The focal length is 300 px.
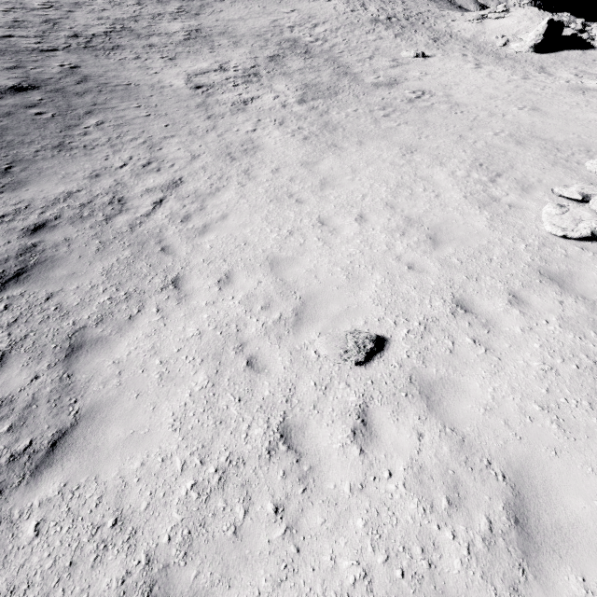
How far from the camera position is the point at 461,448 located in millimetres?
4051

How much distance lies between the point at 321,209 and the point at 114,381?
6.70 meters

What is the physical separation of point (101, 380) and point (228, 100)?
1660cm

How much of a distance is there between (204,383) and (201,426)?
0.70m

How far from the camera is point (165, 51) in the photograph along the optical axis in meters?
20.9

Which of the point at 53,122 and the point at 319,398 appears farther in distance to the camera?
the point at 53,122

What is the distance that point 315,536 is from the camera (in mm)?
3432

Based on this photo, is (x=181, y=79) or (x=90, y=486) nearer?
(x=90, y=486)

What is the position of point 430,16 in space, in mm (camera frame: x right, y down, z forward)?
(15670, -33500, 35438)

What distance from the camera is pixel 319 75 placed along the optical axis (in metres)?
21.6

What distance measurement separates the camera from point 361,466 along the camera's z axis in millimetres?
3945

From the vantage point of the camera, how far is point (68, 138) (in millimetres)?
10992

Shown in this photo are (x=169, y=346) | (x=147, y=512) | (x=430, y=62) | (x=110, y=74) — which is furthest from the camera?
(x=430, y=62)

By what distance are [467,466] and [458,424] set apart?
1.80ft

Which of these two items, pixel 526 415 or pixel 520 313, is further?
pixel 520 313

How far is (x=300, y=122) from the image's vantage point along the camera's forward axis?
1434 centimetres

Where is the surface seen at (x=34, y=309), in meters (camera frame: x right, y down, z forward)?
(-5.03, 0.20, 5.68)

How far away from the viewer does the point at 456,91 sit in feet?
58.5

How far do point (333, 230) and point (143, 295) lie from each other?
485 centimetres

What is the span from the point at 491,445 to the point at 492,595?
1582 mm

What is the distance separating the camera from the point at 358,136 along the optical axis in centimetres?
1286

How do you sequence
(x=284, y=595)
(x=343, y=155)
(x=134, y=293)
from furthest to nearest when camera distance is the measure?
(x=343, y=155), (x=134, y=293), (x=284, y=595)

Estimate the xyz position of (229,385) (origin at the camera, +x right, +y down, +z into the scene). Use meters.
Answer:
(-1.12, 1.41, 4.81)
